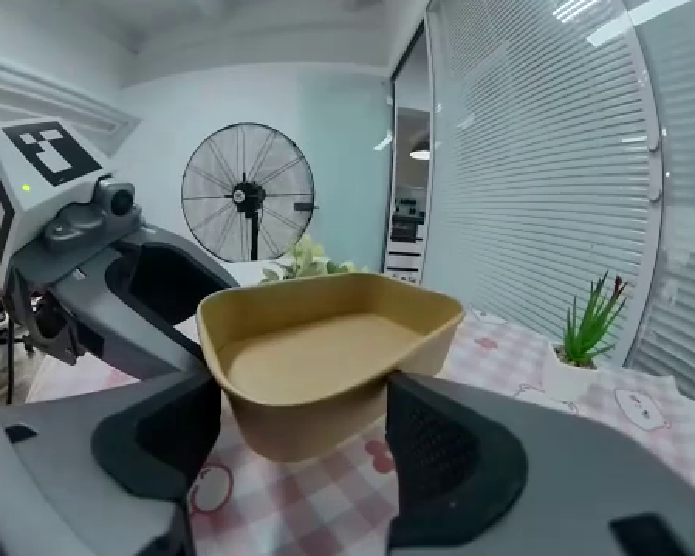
Q1. how far between point (x=188, y=62) and point (x=282, y=129)
Report lengths in m. Round it. Just the number.
A1. 1.4

Q2. Could you check if point (x=136, y=174) is closer to the camera than 0.8 metres? Answer yes or no.
A2. no

Q3. Report the depth value at point (x=282, y=129). Report lengths in m. Round it. Just the number.
A3. 1.9

Q4. From this vantage point, how far off is point (x=116, y=96) (m)? Round it. Just the number.
A4. 1.4

Q5. Which is at a greater distance from the camera, point (x=443, y=109) or point (x=188, y=62)?
A5. point (x=188, y=62)

Q6. Please estimate how far point (x=443, y=109) lies from point (x=116, y=96). Report lengths in m. Round it. Just the number.
A6. 3.4

Q7. Which has the lower depth value, point (x=155, y=65) or point (x=113, y=375)?
A7. point (x=113, y=375)

